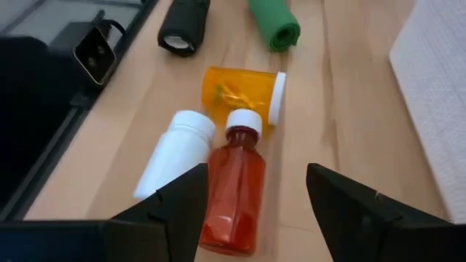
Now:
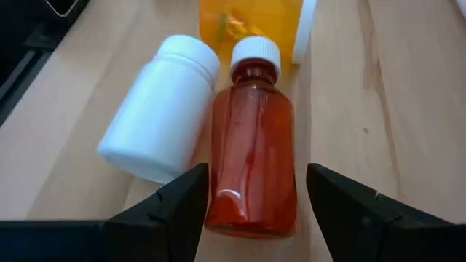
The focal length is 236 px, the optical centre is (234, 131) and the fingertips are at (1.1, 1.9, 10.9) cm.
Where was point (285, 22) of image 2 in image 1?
[263, 93]
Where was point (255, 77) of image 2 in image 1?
[241, 140]
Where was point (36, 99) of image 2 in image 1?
[79, 147]
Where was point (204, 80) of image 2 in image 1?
[204, 142]
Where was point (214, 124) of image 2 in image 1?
[210, 173]
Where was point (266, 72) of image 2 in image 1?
[250, 136]
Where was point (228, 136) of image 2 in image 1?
[217, 186]
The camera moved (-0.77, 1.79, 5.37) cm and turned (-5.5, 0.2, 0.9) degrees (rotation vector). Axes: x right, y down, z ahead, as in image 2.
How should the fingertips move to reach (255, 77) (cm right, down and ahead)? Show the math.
Same point in image 1: (241, 140)
Lens distortion: small
Without the rotation = (241, 140) rotated by (5.5, -0.2, -0.9) degrees = (240, 117)
Disparity in y = 117 - 77 = 40 px
Pixels from centre = 117 - 131 = -14 px
Depth = (focal length * move down - pixels from centre * move ahead) / disparity = (236 * 1.79 - (-14) * 5.37) / 40 = (422.44 - (-75.18)) / 40 = 497.62 / 40 = 12.4 cm
Right of the camera = (x - centre x) * depth / focal length = (255 - 234) * 12.4 / 236 = 1.1 cm
Down from the camera = (y - centre y) * depth / focal length = (77 - 131) * 12.4 / 236 = -2.8 cm
From the fingertips = (right, down, depth) - fingertips = (1.1, -2.8, 12.4) - (1.1, 1.9, 10.9) = (0.0, -4.7, 1.5) cm
If I closed now, would that point be between the fingertips? no
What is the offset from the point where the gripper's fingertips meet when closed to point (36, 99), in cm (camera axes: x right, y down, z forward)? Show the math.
Same point in image 1: (79, 147)
Lens distortion: small
Without the rotation = (79, 147) rotated by (5.5, -0.2, -0.9) degrees = (78, 127)
Disparity in x = 78 - 36 = 42 px
Pixels from centre = 78 - 234 = -156 px
Depth = (focal length * move right - pixels from centre * move ahead) / disparity = (236 * (-0.77) - (-156) * 5.37) / 42 = (-181.72 - (-837.72)) / 42 = 656 / 42 = 15.6 cm
Right of the camera ≈ -13.3 cm
Down from the camera ≈ -2.2 cm
From the fingertips = (right, down, depth) - fingertips = (-13.3, -2.2, 15.6) - (1.1, 1.9, 10.9) = (-14.4, -4.1, 4.7) cm
If I closed now, would that point be between the fingertips? no
